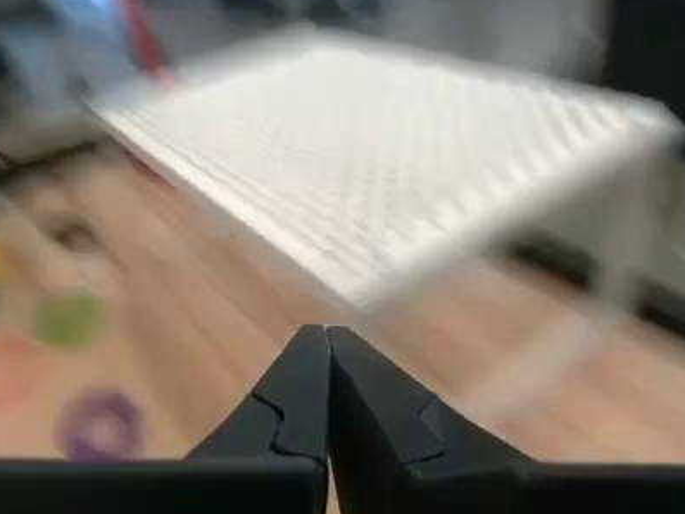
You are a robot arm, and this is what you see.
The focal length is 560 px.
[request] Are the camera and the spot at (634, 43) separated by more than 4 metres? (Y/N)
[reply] N
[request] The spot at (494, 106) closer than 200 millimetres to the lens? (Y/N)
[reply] N
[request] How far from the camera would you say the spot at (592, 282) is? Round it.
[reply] about 42 centimetres
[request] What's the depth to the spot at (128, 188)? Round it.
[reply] about 62 centimetres
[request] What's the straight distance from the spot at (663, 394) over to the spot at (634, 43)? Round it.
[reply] about 203 centimetres
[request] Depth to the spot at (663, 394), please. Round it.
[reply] about 34 centimetres
